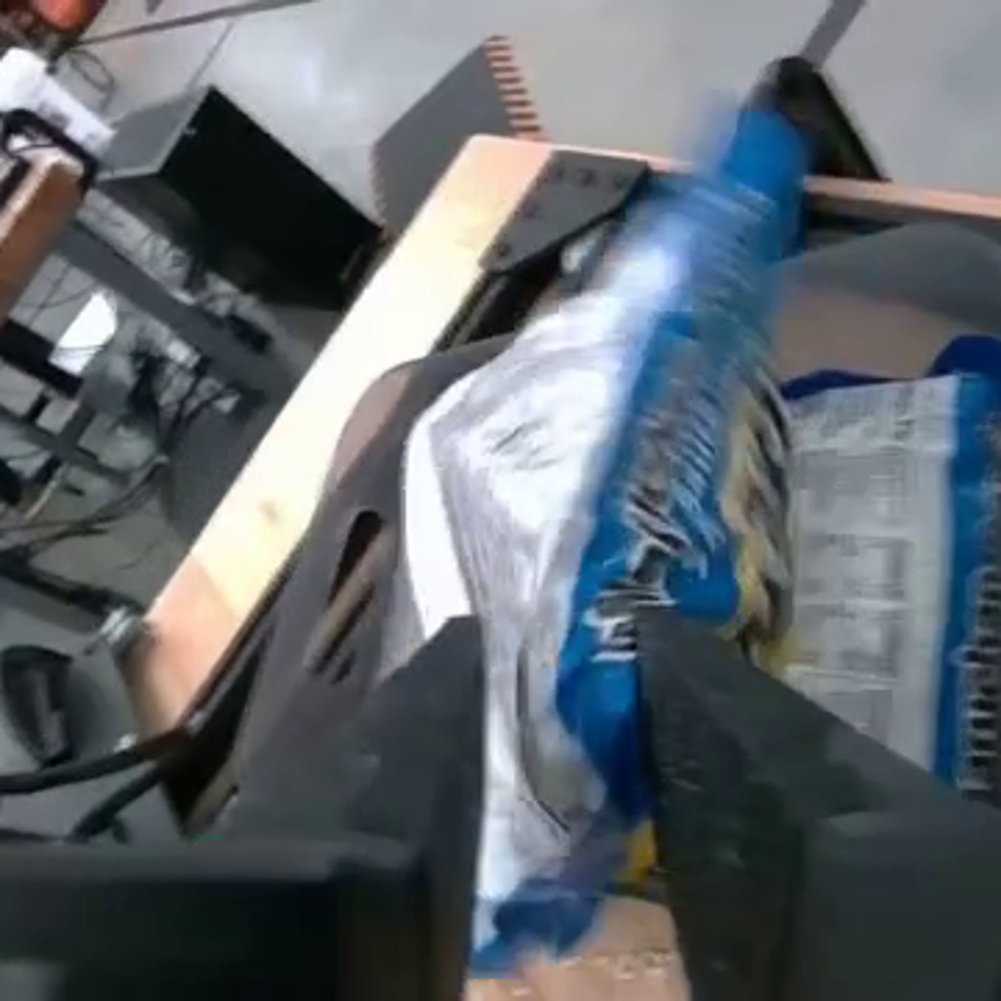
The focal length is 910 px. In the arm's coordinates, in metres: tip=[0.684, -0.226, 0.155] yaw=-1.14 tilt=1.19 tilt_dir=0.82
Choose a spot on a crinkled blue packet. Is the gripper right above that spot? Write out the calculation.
Crinkled blue packet: at (652, 529)
Spot straight below the gripper: (554, 654)
Error right in the image ≈ 0.015 m
Error up in the image ≈ 0.013 m
Image right, in the arm's axes = (cos(yaw), sin(yaw)) = (cos(-1.14), sin(-1.14)) = (0.418, -0.909)
Image up, in the arm's axes = (-sin(yaw), cos(yaw)) = (0.909, 0.418)
Move = error right * image right + error up * image up = 0.015 * (0.418, -0.909) + 0.013 * (0.909, 0.418) = (0.018, -0.008) m
Goal = tip + move = (0.684, -0.226) + (0.018, -0.008) = (0.702, -0.234) m
Length of the move = sqrt(0.018^2 + (-0.008)^2) = 0.01970 m
Lined up (within 0.02 m)? 0.01970 < 0.02, so yes
